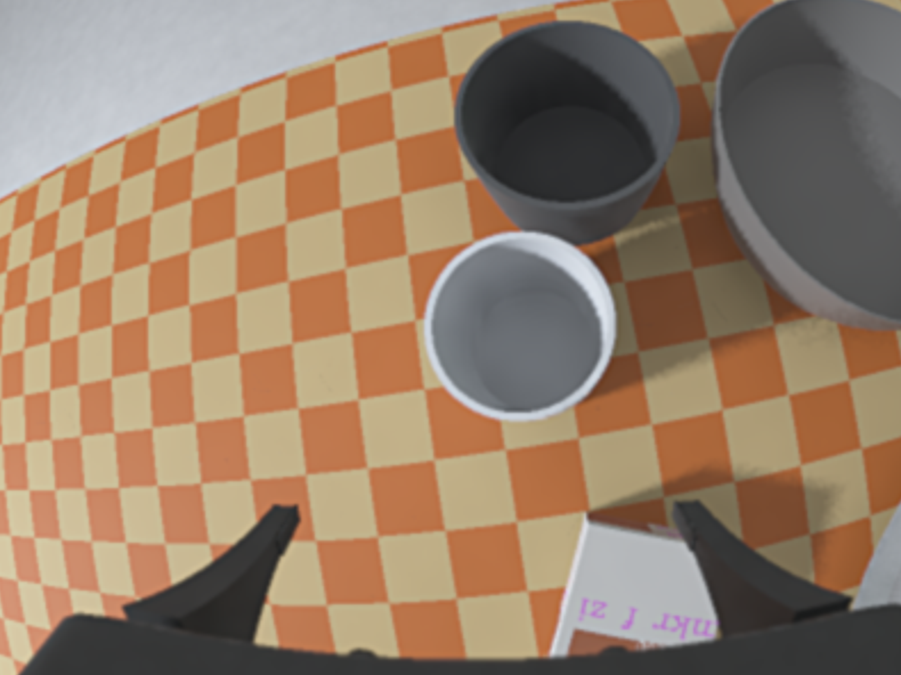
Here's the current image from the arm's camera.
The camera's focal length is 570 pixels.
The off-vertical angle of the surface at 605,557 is 90 degrees.
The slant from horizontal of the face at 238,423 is 0 degrees.
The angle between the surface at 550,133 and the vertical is 90 degrees.
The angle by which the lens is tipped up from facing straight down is 16 degrees.
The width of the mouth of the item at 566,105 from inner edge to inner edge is 7.4 cm.
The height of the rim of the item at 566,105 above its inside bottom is 5.1 cm.
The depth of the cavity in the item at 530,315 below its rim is 5.5 cm.
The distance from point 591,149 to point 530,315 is 7.8 cm.
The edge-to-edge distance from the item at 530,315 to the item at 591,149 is 1.0 cm.
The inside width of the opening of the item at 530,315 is 5.3 cm.
